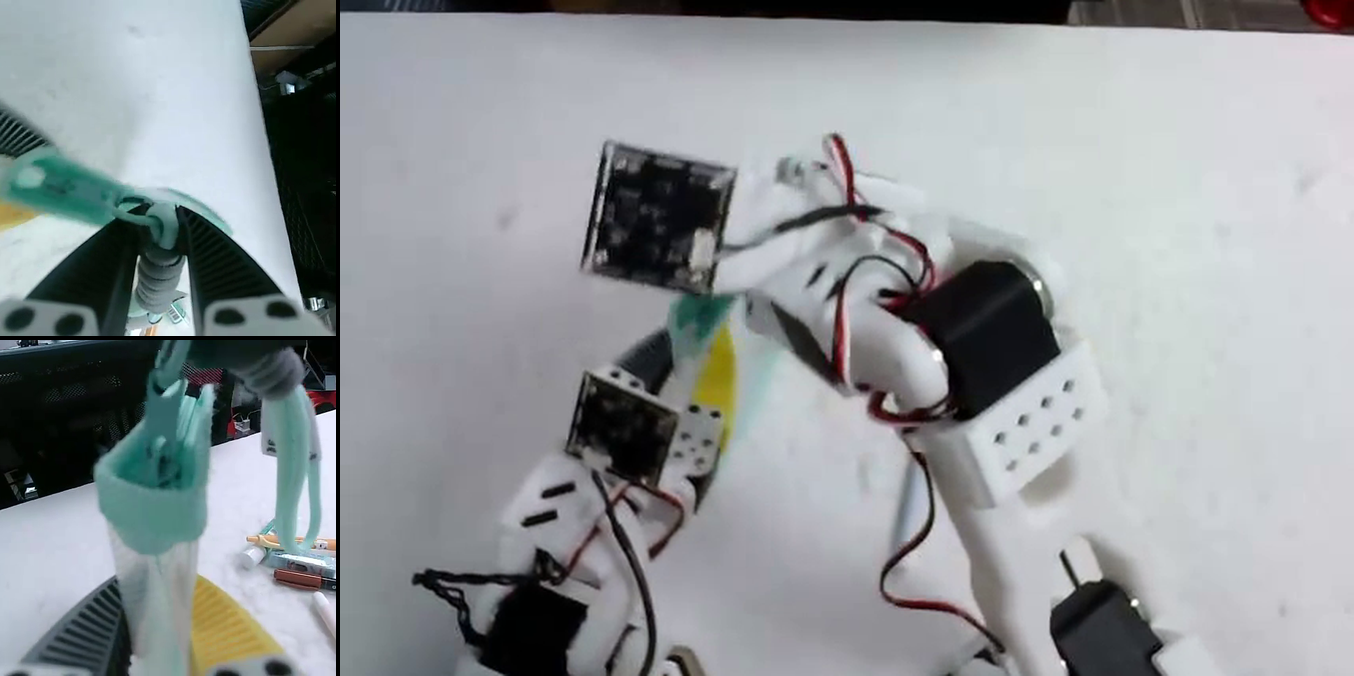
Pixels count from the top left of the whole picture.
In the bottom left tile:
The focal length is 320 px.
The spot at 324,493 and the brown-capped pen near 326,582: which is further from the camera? I'd go with the spot at 324,493.
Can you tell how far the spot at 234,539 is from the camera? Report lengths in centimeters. That's 34.7cm.
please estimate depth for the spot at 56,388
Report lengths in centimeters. It's about 48.6cm away.
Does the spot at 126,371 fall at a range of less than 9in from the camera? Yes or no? No
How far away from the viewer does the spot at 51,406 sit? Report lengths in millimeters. I'd estimate 511mm.
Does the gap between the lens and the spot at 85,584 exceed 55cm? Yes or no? No
